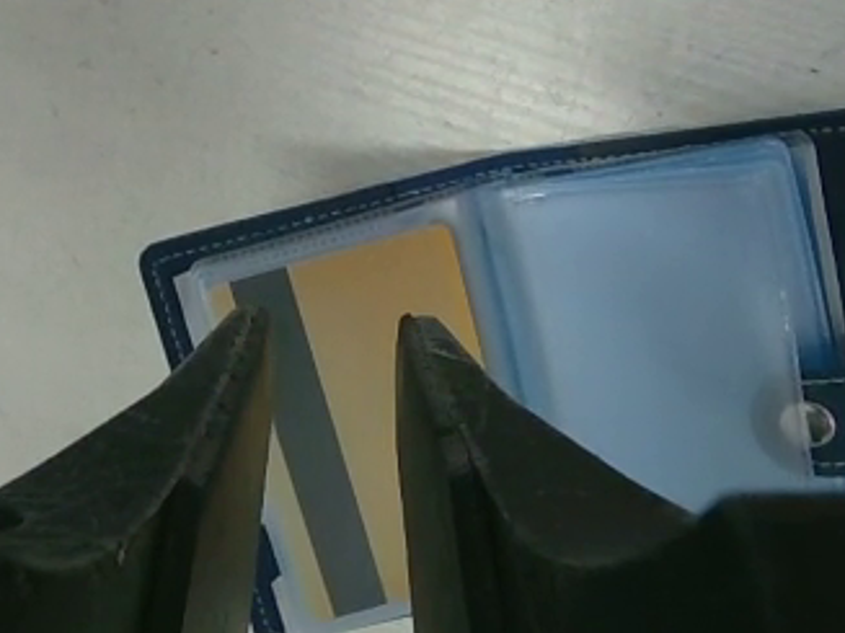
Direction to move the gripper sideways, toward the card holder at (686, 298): right.
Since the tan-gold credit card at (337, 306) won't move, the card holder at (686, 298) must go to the left in the image to meet it.
